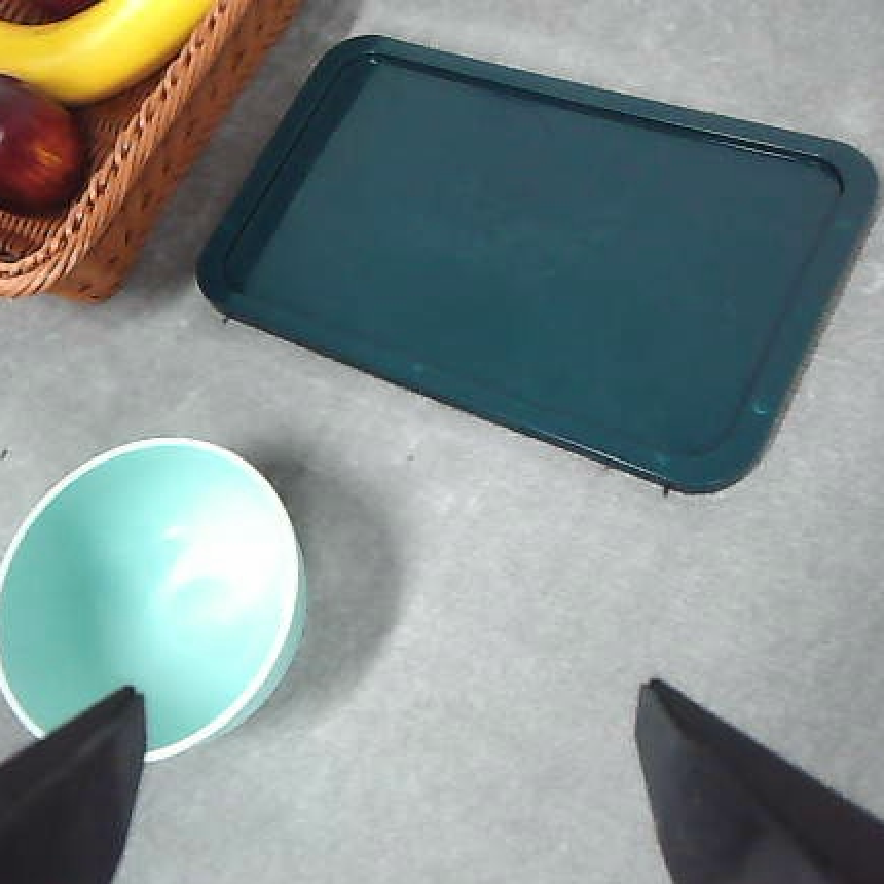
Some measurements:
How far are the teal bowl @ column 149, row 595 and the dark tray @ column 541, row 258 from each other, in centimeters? about 22.1 centimeters
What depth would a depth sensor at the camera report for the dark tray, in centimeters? about 40.2 centimeters
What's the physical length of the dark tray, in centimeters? about 27.1 centimeters
